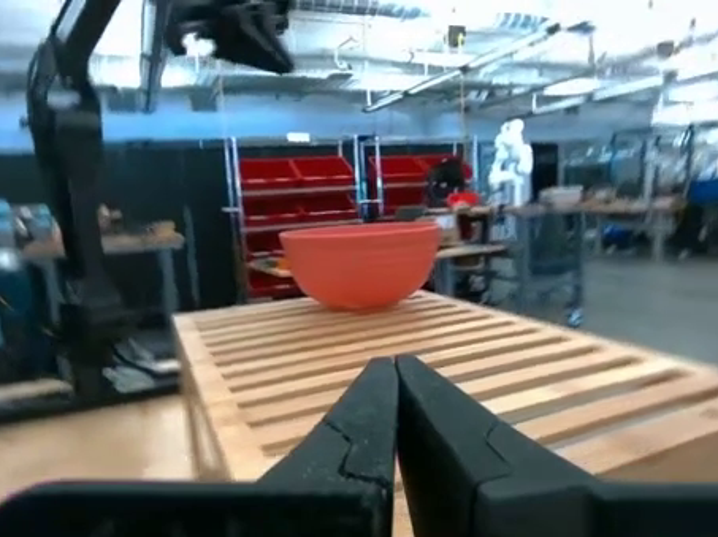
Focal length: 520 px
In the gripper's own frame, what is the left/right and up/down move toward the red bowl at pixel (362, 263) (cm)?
right by 0.2 cm, then down by 7.5 cm
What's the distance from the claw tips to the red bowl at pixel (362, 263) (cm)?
31.5 cm
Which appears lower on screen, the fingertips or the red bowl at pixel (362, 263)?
the fingertips
